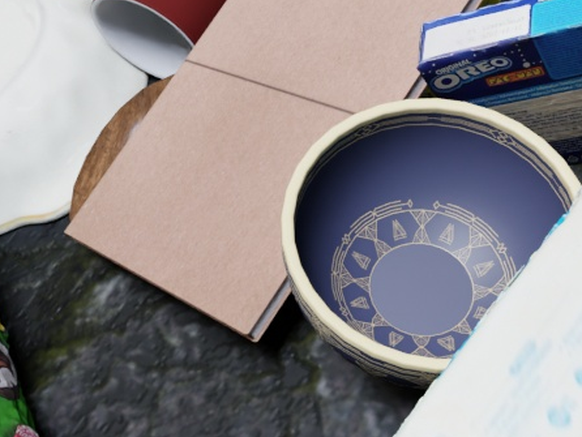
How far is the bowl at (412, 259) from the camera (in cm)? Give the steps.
Edges: (499, 112), (321, 337)
True span ≈ 11.0 cm
Apparent span = √((499 − 321)² + (337 − 112)²) = 287 px
Focal length ≈ 1200 px
Depth = focal length × true span / apparent span = 1200 × 11.0 / 287 = 46.0 cm
